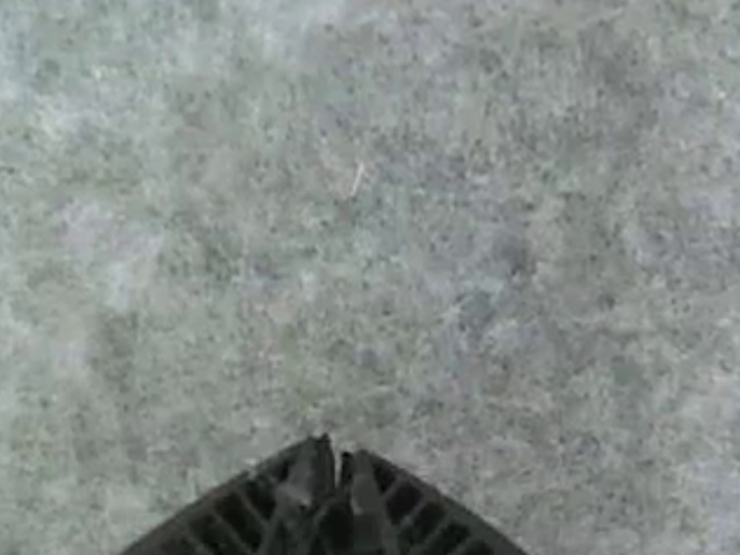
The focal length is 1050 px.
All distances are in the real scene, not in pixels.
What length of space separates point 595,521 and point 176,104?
0.087 m

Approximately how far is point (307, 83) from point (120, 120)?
0.028m

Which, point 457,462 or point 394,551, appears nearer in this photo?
point 394,551

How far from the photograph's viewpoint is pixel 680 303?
0.539ft

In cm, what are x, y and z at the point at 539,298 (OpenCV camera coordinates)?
(2.6, 0.3, 16.0)

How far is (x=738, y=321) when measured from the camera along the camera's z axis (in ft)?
0.544

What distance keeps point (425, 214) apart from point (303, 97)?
0.082 feet

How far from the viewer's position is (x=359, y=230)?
15.6 centimetres

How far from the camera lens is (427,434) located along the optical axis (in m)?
0.153

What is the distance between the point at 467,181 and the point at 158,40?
0.050 meters

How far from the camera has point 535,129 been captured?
0.538 feet

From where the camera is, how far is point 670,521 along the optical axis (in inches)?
6.24

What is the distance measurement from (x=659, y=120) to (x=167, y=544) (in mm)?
103

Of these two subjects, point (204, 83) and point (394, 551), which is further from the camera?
point (204, 83)

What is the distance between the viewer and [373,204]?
0.516 ft

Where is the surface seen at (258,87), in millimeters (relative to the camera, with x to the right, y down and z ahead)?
(-16, -28, 157)

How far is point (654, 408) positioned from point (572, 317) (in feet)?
0.063

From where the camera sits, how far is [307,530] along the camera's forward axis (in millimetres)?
121

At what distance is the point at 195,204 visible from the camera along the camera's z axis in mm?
152

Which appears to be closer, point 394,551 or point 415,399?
point 394,551

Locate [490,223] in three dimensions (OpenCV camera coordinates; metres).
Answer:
(0.018, -0.008, 0.160)
